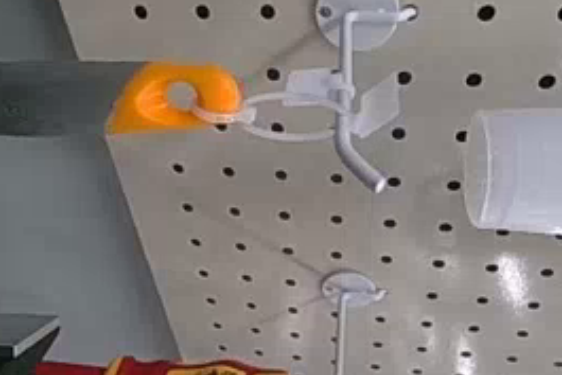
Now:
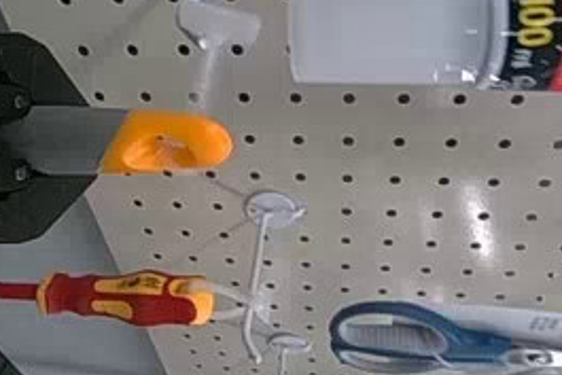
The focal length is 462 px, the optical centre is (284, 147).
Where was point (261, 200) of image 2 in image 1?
[340, 279]
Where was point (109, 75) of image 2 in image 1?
[191, 150]
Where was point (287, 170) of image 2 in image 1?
[373, 252]
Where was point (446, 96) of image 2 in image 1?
out of view
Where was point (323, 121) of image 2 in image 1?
[421, 207]
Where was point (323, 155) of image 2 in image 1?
[415, 240]
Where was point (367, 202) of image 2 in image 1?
[457, 288]
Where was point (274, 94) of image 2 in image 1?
hidden
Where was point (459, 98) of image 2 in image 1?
out of view
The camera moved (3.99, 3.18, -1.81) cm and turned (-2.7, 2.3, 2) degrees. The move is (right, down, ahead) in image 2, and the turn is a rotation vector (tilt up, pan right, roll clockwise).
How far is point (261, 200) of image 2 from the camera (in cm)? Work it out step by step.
Match in image 1: (340, 279)
Lens distortion: small
Without the rotation = (340, 279) rotated by (2.7, -2.3, -2) degrees = (325, 254)
Shift in x = 325 - 261 = 64 px
Pixels from centre = 325 - 284 = 41 px
Depth = (focal length · move right - pixels from centre · move ahead) / shift = (462 · 3.99 - 41 · (-1.81)) / 64 = (1843.38 - (-74.21)) / 64 = 1917.59 / 64 = 30.0 cm
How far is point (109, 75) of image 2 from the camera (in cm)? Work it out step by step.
Match in image 1: (191, 150)
Lens distortion: small
Without the rotation = (191, 150) rotated by (2.7, -2.3, -2) degrees = (171, 132)
Shift in x = 171 - 109 = 62 px
Pixels from centre = 171 - 284 = -113 px
Depth = (focal length · move right - pixels from centre · move ahead) / shift = (462 · 3.99 - (-113) · (-1.81)) / 62 = (1843.38 - 204.53) / 62 = 1638.85 / 62 = 26.4 cm
